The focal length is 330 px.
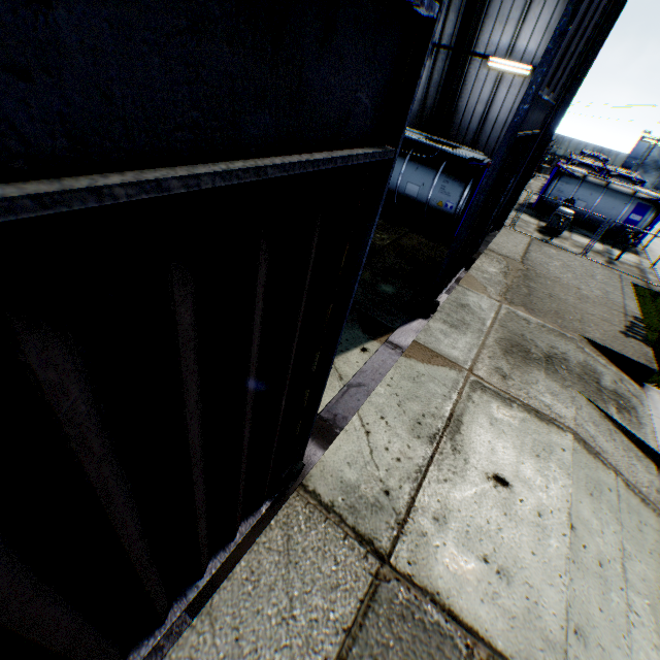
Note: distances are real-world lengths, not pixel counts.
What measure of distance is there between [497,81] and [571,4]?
33.3 feet

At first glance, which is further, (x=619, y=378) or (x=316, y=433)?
(x=619, y=378)

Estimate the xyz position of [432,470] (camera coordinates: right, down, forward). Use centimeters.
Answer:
(169, 232, 543)

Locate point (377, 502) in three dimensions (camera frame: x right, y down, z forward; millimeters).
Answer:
(703, 2533, 4840)

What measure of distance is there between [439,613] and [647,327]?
14.4m

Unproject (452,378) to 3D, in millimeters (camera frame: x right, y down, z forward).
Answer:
(2688, 1077, 7258)

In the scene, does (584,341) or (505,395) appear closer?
(505,395)

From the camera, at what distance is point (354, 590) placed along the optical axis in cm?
397

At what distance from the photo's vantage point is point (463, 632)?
389 cm

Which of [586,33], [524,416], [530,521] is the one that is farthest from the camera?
[586,33]

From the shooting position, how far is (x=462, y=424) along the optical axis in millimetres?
6328

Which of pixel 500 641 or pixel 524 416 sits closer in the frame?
pixel 500 641

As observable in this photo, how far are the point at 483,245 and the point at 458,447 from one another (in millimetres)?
10852

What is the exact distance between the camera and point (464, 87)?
14164 mm

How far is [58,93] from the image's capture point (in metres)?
0.74

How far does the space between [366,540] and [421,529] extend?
85 cm

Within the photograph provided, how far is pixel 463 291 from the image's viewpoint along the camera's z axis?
417 inches

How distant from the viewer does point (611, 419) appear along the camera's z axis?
779cm

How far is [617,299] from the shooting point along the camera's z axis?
42.1 feet

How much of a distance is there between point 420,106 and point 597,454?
620 inches

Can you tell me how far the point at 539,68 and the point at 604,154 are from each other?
69.4 m

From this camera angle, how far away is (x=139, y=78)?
860 millimetres

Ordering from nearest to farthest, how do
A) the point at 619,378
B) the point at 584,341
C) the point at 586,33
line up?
the point at 586,33
the point at 619,378
the point at 584,341
